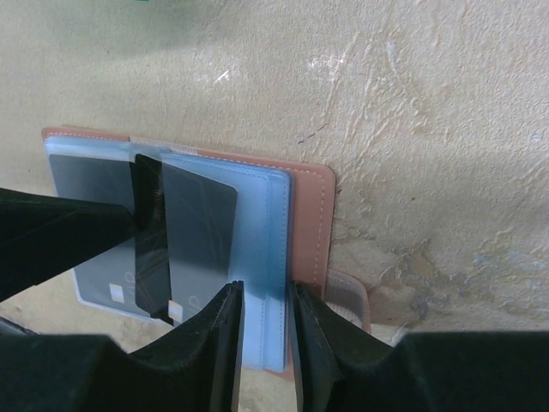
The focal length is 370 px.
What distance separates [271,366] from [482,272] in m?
0.105

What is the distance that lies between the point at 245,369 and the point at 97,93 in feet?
0.513

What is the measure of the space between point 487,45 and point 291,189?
0.077 meters

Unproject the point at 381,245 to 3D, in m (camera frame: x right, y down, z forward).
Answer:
(0.039, 0.014, 0.136)

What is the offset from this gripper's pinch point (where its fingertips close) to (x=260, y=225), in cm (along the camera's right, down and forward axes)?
(-0.3, -2.0, 0.5)

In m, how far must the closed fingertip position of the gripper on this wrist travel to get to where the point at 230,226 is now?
0.028

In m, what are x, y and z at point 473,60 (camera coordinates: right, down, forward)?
(0.056, -0.041, 0.105)

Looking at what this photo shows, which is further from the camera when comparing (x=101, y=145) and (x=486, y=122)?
(x=101, y=145)

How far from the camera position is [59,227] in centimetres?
15.7

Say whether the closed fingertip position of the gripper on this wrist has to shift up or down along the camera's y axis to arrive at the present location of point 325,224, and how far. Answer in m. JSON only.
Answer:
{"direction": "up", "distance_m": 0.021}

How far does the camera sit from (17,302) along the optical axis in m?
0.297

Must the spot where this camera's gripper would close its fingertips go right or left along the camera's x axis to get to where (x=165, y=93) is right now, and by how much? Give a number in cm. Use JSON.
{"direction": "left", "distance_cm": 4.3}

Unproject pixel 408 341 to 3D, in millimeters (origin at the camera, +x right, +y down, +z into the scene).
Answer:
(13, 13, 35)

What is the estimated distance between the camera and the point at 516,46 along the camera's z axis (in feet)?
0.327

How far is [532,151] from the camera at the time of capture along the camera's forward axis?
4.15 inches

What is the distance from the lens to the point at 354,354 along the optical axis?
7.3 cm

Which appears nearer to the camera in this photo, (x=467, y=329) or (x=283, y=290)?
(x=467, y=329)

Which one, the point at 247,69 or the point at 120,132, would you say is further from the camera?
the point at 120,132

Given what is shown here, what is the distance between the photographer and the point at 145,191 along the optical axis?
0.171 meters

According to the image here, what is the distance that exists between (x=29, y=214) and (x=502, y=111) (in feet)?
0.563

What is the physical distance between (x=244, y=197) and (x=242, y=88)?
0.042 m

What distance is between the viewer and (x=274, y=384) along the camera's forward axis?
0.610 ft

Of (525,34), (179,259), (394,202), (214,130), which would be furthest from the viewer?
(179,259)

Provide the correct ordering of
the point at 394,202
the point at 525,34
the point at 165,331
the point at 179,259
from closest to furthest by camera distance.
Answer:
the point at 525,34 → the point at 394,202 → the point at 179,259 → the point at 165,331

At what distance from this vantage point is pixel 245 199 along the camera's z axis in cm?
15.2

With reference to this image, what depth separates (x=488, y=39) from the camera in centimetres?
10.2

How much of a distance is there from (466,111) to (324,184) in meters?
0.052
